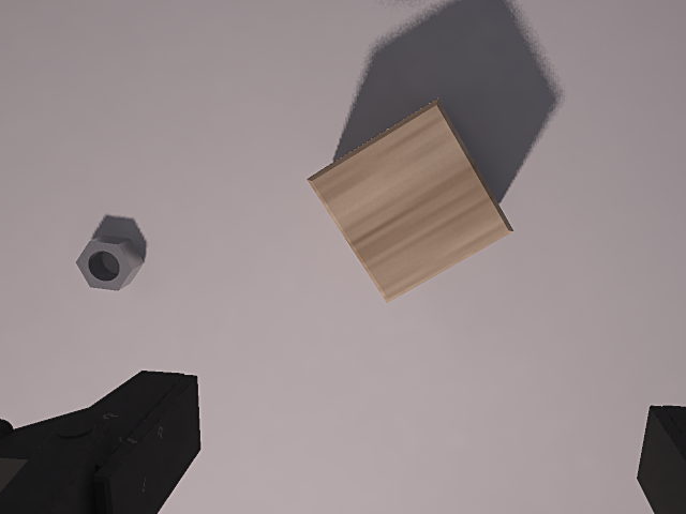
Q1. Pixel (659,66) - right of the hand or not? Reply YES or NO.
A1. YES

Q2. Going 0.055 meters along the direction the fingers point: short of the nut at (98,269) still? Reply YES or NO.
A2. YES

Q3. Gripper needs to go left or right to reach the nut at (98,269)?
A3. left

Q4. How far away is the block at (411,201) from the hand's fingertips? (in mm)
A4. 67 millimeters

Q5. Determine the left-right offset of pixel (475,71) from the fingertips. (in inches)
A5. right 0.5 inches

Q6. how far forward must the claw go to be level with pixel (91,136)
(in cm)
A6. 9.9 centimeters

